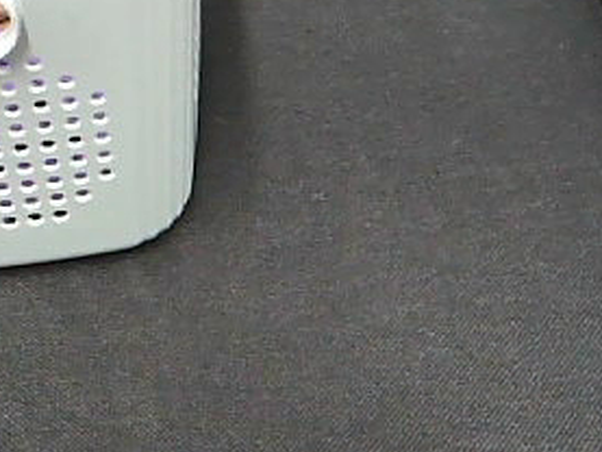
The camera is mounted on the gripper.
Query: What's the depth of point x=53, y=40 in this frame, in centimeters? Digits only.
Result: 34.2
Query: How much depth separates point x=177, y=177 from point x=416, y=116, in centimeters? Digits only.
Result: 7.8
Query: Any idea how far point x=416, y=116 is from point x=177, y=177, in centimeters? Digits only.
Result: 13.2
